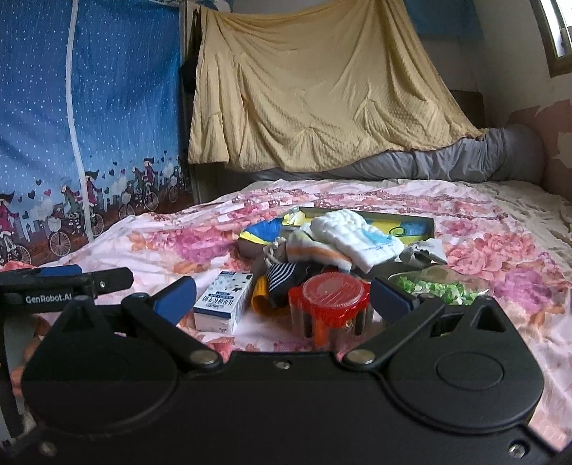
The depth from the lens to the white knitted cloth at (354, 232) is 39 centimetres.
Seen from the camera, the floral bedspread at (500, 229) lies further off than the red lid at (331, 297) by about 28 centimetres.
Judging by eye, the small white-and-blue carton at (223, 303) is 34 centimetres from the camera.
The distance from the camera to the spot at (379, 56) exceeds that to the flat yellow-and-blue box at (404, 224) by 76 centimetres.
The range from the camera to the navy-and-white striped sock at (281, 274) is 37 centimetres.
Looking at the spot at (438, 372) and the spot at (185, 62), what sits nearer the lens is the spot at (438, 372).
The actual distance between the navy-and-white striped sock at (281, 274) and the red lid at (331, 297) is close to 11 centimetres.
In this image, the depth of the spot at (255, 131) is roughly 143 centimetres.
